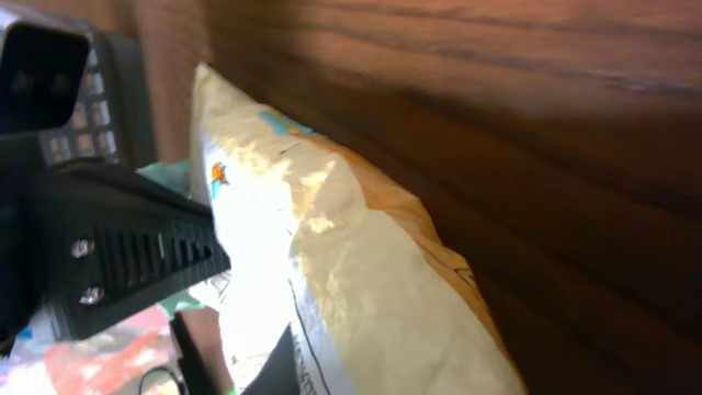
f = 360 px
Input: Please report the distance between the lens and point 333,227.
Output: About 80 mm
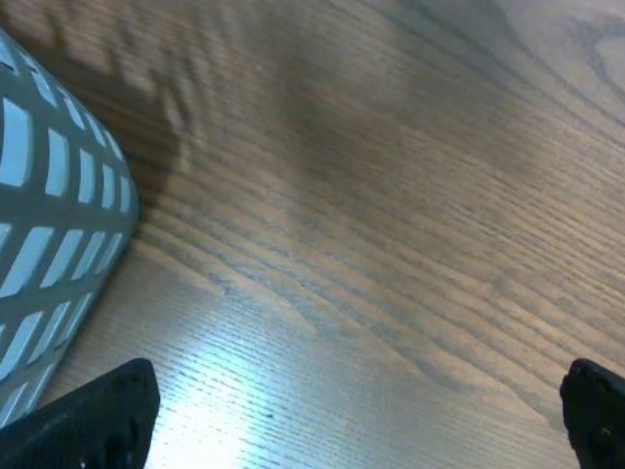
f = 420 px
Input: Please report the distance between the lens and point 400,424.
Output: About 255 mm
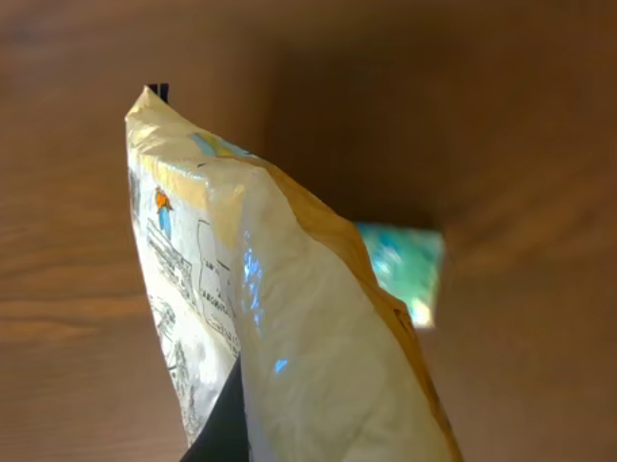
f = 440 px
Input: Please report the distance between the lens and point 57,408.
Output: About 306 mm
